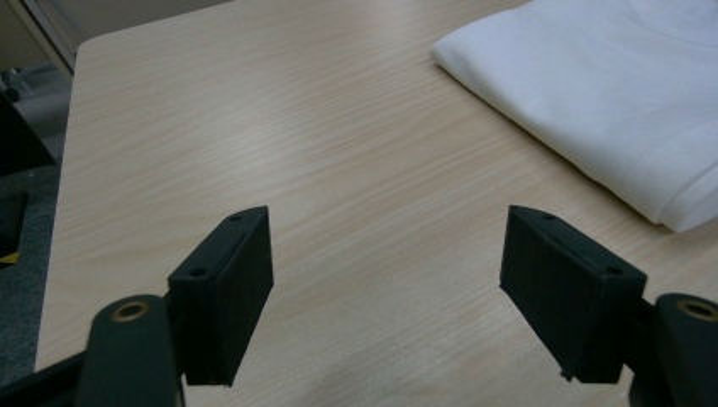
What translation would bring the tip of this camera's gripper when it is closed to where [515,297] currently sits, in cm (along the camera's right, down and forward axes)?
(3.0, 1.8, -1.8)

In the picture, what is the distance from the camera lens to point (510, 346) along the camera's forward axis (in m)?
0.129

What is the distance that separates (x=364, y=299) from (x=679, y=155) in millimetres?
142

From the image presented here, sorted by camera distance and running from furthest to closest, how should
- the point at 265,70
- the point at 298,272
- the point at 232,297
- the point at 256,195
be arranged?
the point at 265,70
the point at 256,195
the point at 298,272
the point at 232,297

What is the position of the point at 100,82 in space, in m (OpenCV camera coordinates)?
(-0.220, -0.104, 0.312)

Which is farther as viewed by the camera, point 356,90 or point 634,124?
point 356,90

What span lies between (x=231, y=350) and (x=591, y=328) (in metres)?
0.071

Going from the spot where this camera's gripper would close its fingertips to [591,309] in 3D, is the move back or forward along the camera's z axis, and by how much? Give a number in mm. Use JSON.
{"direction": "back", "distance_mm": 44}

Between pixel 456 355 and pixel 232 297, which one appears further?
pixel 456 355

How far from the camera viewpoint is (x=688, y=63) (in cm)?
19.9

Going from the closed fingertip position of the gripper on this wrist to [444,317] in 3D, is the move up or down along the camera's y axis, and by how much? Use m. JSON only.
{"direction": "down", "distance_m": 0.037}

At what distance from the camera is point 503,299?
0.142 metres

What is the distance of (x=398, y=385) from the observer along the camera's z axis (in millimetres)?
124

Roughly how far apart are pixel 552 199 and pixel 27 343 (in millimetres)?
1186

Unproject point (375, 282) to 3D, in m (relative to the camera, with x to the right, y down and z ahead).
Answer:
(0.007, 0.033, 0.152)

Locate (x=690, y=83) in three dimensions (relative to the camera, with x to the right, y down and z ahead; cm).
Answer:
(17.1, -6.1, 18.7)

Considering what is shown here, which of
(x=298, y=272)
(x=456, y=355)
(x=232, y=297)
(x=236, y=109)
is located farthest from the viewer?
(x=236, y=109)

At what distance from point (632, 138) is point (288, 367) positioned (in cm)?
17.6

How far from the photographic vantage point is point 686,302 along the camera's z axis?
0.063 m

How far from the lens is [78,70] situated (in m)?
0.334

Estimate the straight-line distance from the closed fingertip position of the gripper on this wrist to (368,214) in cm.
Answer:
6.7

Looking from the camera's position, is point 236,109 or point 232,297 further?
point 236,109

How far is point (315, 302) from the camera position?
14.8cm

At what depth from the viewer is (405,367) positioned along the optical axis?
12.8 centimetres

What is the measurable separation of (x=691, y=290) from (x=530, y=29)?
0.182 metres

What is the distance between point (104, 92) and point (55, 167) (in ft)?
4.599

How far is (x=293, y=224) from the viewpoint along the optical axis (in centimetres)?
17.9
